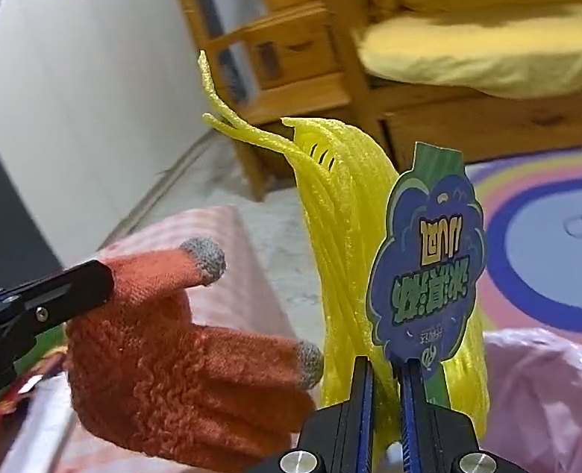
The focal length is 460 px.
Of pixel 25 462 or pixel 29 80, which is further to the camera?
pixel 29 80

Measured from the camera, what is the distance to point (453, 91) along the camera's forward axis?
1.192 m

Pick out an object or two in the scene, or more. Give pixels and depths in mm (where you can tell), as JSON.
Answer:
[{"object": "pink bag", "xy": [559, 410], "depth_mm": 391}, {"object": "blue-green label", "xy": [429, 268], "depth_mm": 106}, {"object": "yellow mesh fruit net", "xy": [334, 230]}]

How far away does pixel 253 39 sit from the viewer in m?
1.625

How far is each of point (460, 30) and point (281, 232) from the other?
0.829 metres

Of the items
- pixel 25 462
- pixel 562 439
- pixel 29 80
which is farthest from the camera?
pixel 29 80

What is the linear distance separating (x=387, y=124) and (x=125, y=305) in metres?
1.235

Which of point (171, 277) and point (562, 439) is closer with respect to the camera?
point (171, 277)

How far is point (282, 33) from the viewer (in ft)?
5.207

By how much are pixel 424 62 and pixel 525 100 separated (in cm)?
31.0

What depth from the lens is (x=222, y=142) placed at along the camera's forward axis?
2.406 metres

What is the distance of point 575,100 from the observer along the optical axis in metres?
1.080

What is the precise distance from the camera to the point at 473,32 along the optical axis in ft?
3.960

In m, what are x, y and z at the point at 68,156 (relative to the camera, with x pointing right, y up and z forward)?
(-0.851, 0.302, 1.575)

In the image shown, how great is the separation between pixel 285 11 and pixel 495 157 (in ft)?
3.304

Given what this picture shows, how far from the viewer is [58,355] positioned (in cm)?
38.1

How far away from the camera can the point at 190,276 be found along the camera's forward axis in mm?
203

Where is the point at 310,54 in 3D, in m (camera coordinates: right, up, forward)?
(0.051, 0.666, 1.602)
